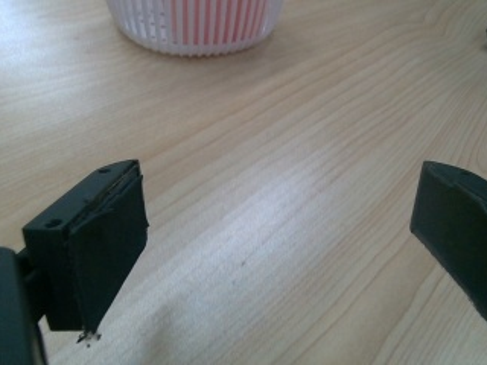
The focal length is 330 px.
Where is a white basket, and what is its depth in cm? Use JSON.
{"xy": [177, 26], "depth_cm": 20.9}
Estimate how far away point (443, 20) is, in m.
0.336
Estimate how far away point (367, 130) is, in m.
0.217
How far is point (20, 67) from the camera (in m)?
0.204
